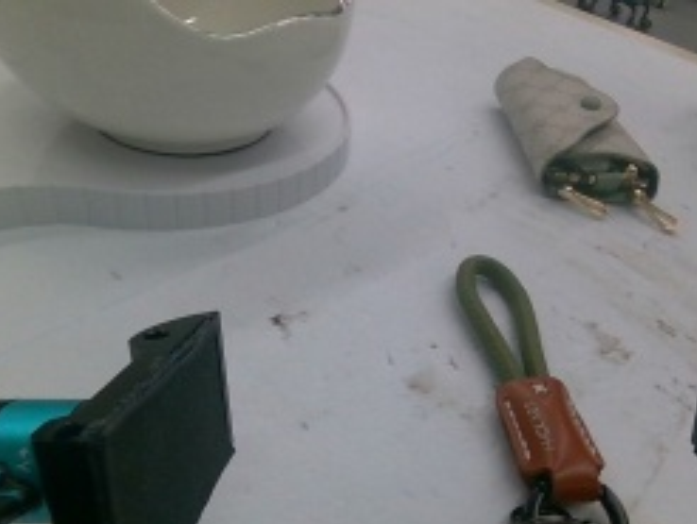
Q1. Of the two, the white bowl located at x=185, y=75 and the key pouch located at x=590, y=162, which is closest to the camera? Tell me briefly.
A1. That would be the white bowl.

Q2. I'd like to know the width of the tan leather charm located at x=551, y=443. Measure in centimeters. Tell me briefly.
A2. About 2.2 centimetres, judging by the image.

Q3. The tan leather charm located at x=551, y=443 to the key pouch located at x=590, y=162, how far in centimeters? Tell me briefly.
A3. Roughly 17.3 centimetres in a straight line.

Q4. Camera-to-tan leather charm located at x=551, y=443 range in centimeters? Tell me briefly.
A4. It's 16.4 centimetres away.

